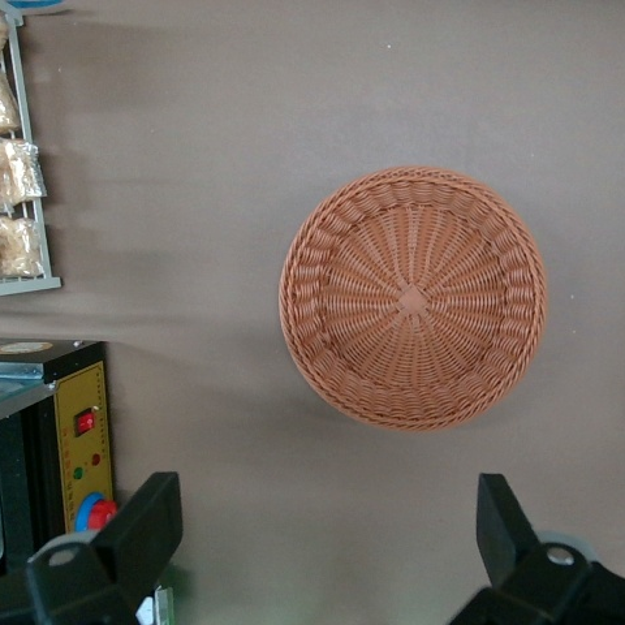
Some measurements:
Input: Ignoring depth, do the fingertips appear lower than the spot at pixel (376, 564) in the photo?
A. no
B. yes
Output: A
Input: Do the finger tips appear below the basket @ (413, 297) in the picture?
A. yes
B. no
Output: A
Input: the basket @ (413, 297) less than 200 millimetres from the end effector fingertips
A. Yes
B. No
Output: B
